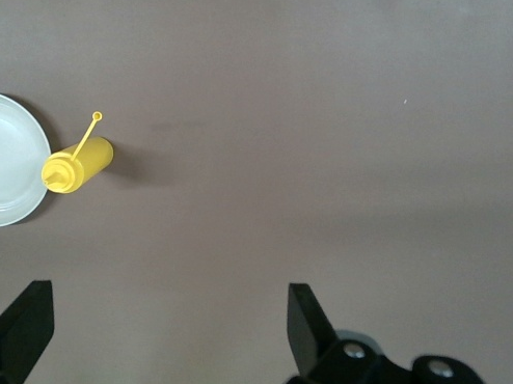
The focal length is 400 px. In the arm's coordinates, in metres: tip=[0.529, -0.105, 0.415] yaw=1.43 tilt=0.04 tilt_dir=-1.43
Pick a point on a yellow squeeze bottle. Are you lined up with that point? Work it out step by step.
Yellow squeeze bottle: pixel (68, 169)
Going straight down, the gripper lands at: (202, 150)
Offset right in the image ≈ -0.141 m
Offset up in the image ≈ 0.001 m
Image right, in the arm's axes = (cos(yaw), sin(yaw)) = (cos(1.43), sin(1.43)) = (0.140, 0.990)
Image up, in the arm's axes = (-sin(yaw), cos(yaw)) = (-0.990, 0.140)
Move = offset right * image right + offset up * image up = -0.141 * (0.140, 0.990) + 0.001 * (-0.990, 0.140) = (-0.021, -0.139) m
New position = tip + move = (0.529, -0.105) + (-0.021, -0.139) = (0.508, -0.244) m
Distance to move = sqrt((-0.021)^2 + (-0.139)^2) = 0.141 m
Lined up (within 0.02 m)? 0.141 >= 0.02, so no
